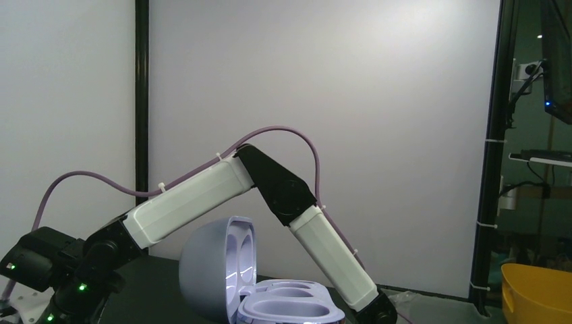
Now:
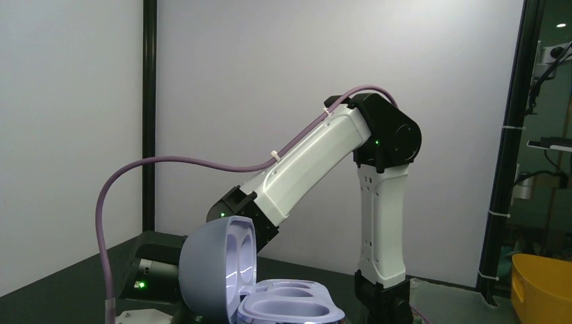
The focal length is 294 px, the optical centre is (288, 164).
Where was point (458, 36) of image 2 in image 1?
[439, 54]
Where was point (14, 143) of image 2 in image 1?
[6, 168]
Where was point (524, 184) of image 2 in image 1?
[509, 195]
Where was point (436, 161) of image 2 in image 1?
[424, 175]
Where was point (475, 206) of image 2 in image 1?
[464, 217]
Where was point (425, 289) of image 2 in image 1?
[419, 302]
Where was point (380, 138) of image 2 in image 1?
moved
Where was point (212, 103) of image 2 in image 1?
[204, 122]
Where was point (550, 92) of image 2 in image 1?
[528, 106]
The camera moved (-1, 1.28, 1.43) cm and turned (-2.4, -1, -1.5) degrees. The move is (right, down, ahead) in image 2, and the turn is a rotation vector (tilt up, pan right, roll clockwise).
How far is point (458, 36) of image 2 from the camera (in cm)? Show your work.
Same point in image 1: (439, 54)
Lens distortion: small
With the camera's turn undone = (439, 54) rotated by (2.4, 1, 1.5) degrees = (451, 43)
Parallax in x = 451 - 458 = -7 px, too small to triangulate
Estimated depth ≈ 70.3 cm
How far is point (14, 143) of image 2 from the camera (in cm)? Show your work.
Same point in image 1: (6, 168)
Lens distortion: small
With the camera's turn undone = (6, 168) rotated by (2.4, 1, 1.5) degrees = (16, 149)
Parallax in y = 149 - 143 = 6 px, too small to triangulate
Estimated depth ≈ 61.8 cm
